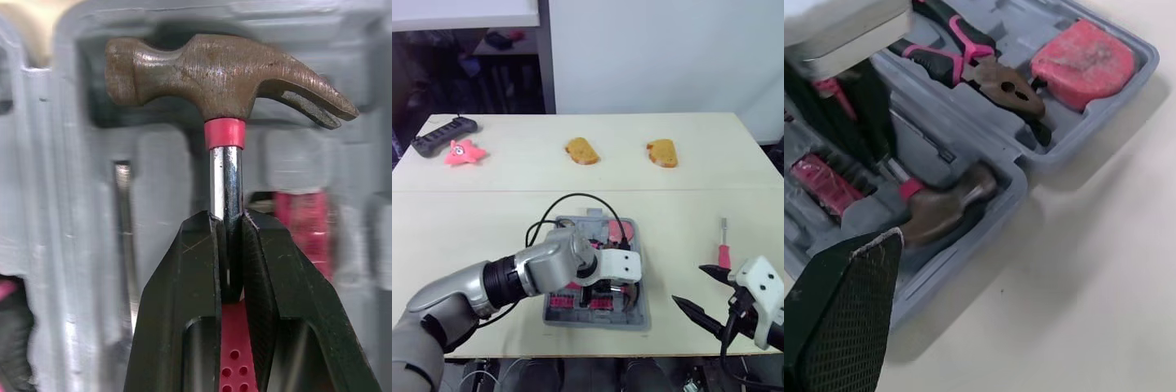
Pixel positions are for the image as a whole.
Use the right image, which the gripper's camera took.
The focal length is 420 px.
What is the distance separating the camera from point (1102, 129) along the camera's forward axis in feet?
0.85

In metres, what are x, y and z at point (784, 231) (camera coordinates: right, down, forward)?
(-0.102, 0.019, 0.226)

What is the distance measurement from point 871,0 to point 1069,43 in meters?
0.18

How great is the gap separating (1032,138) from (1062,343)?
4.60 inches

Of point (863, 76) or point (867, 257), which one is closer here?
point (867, 257)

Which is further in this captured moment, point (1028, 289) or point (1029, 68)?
point (1029, 68)

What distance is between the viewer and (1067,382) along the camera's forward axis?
7.50 inches

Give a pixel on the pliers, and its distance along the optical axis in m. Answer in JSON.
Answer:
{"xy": [977, 57], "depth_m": 0.276}

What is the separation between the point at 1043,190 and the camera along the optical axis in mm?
241

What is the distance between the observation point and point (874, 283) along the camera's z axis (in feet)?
0.28

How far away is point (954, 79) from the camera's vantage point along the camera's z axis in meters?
0.27

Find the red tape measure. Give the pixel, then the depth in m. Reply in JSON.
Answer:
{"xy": [1083, 59], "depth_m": 0.260}

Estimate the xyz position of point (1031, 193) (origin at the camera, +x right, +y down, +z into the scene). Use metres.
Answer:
(0.030, -0.001, 0.240)

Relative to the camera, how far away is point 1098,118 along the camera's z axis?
0.24 metres

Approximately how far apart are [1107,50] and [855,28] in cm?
19.0

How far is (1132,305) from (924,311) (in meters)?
0.10

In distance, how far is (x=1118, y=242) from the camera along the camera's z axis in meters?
0.22

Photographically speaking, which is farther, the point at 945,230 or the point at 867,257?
the point at 945,230

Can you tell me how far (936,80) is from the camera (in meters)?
0.27
